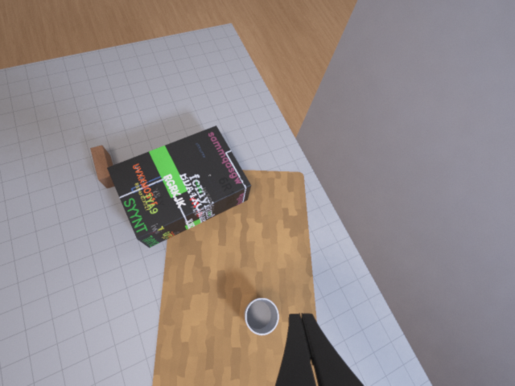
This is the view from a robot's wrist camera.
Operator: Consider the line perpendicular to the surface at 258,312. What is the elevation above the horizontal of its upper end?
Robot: 90°
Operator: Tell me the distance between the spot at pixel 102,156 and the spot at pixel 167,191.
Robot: 4.8 inches
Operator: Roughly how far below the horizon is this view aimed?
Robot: 67°
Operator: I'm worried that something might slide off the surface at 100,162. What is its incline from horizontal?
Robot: 0°
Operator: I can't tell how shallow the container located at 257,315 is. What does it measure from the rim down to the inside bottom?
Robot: 1.6 inches
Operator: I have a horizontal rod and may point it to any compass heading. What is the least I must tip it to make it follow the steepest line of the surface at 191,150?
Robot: 0°
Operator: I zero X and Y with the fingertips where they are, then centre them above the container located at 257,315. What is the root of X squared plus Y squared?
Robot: 0.3 inches
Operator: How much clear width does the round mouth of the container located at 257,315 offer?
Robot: 1.5 inches
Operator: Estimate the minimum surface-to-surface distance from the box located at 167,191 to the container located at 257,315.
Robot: 5.1 inches
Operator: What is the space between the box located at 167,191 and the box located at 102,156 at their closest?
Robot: 0.2 inches
